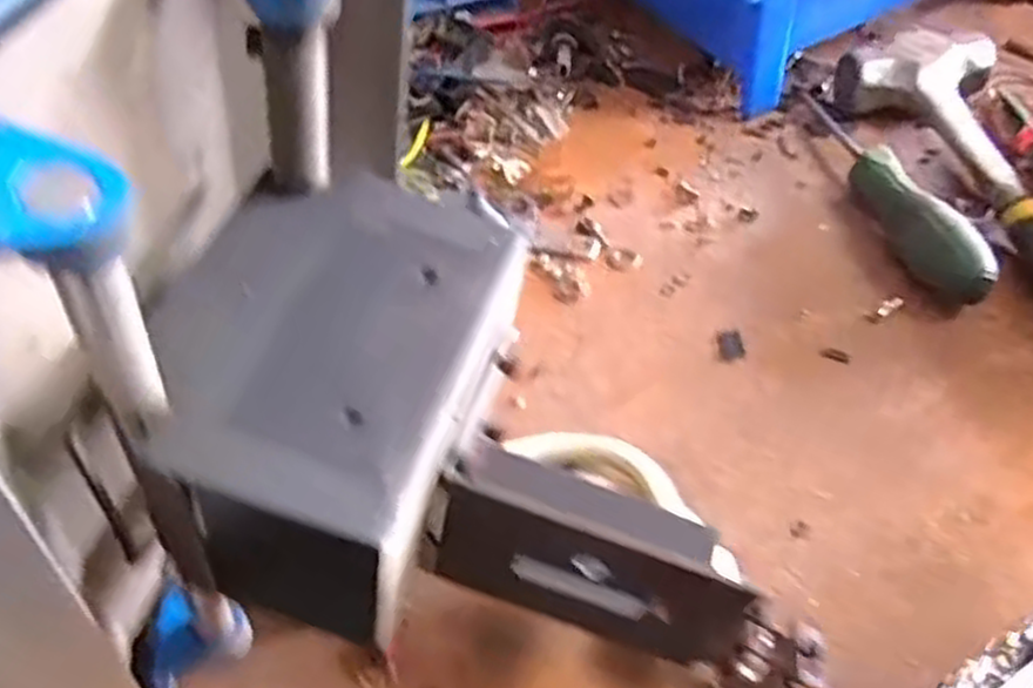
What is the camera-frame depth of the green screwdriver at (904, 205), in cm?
48.4
